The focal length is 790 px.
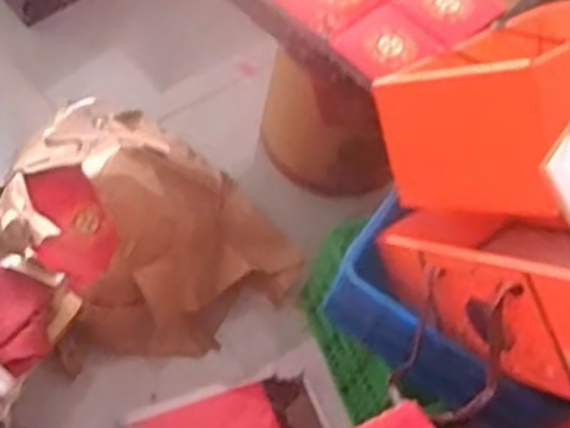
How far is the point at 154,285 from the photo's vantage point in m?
1.32

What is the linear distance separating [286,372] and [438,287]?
1.428ft

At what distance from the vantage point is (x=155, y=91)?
1.95 metres

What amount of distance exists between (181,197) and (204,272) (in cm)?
13.6

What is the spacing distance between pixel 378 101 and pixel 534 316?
1.106ft

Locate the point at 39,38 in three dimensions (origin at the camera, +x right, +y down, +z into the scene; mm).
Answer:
(-560, -398, 1747)

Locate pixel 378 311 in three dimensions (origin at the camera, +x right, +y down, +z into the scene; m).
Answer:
(0.127, 0.143, 1.193)

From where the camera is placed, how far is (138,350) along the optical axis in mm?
1353

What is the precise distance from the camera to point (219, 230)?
1381 mm

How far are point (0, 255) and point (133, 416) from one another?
14.03 inches

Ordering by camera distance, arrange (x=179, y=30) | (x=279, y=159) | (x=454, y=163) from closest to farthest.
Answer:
(x=454, y=163), (x=279, y=159), (x=179, y=30)

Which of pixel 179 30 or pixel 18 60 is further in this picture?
pixel 179 30

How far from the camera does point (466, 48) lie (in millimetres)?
1227

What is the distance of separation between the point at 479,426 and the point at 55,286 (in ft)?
2.49

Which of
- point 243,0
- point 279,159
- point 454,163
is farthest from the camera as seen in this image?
point 279,159

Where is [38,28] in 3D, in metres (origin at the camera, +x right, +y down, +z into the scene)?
(-0.559, -0.419, 1.735)

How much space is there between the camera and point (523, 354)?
102.4 cm

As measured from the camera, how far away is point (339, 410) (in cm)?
140.1

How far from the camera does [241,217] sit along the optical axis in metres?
1.40

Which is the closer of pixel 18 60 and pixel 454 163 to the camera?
pixel 454 163

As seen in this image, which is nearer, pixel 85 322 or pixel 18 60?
pixel 85 322

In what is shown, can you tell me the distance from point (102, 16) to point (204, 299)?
802 millimetres

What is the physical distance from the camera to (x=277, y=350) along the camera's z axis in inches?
59.03
